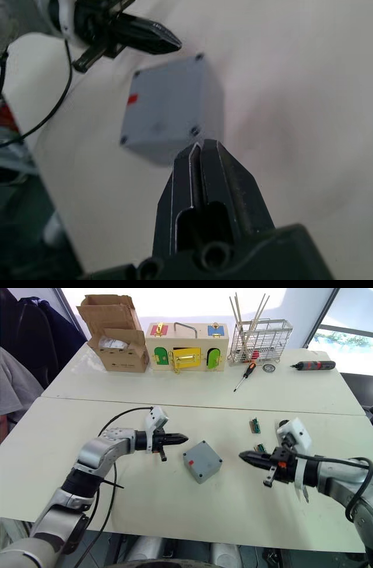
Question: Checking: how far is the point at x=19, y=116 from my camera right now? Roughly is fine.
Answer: 31 centimeters

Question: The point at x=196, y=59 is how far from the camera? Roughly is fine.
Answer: 18 centimeters

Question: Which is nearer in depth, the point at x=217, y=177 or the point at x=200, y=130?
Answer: the point at x=217, y=177

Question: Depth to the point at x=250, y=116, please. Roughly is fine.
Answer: 21 centimeters

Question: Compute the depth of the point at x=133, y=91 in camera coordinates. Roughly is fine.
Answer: 19 centimeters

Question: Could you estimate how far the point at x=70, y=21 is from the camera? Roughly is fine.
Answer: 22 centimeters

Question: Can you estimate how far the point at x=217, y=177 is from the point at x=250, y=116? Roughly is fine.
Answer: 15 centimeters

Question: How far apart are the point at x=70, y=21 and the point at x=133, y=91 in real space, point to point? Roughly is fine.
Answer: 11 centimeters

